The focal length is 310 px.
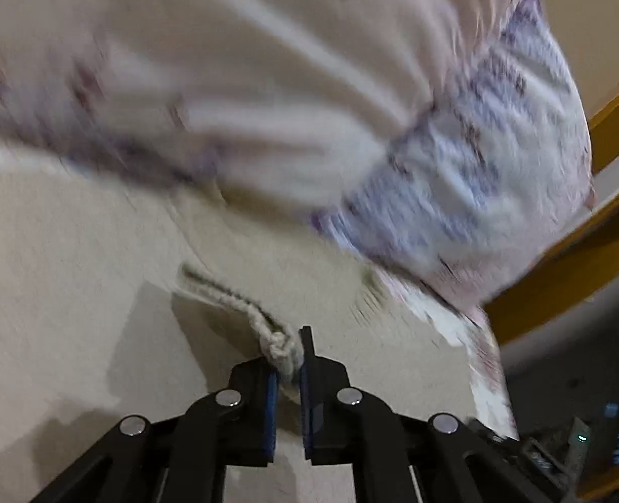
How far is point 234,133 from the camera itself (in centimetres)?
17.6

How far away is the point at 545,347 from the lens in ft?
5.002

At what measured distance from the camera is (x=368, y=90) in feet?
0.647

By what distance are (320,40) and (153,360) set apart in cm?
19.7

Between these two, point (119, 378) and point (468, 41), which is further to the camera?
point (468, 41)

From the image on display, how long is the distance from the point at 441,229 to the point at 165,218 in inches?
11.49

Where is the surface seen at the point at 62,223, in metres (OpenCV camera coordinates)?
(-0.131, -0.016, 0.127)

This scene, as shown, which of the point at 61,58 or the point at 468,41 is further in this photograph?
the point at 468,41

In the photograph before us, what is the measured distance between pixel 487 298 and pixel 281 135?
47.3 centimetres

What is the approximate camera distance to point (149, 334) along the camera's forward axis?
139 millimetres

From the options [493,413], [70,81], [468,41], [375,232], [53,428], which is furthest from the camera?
[493,413]

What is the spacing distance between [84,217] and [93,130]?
0.186ft

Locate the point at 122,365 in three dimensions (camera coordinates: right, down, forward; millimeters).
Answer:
(-88, 54, 121)

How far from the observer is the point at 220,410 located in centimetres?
7.0

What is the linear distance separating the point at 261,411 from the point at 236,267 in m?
0.140

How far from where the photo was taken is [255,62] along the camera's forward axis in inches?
5.82

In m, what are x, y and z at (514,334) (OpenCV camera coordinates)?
(1.157, 0.448, 1.427)

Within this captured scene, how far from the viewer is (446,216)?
1.079 ft

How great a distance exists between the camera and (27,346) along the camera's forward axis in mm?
89

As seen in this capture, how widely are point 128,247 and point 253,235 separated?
97 mm

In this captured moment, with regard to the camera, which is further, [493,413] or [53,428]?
[493,413]

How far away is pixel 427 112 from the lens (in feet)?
0.910

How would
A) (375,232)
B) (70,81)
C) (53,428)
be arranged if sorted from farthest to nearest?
(375,232)
(70,81)
(53,428)
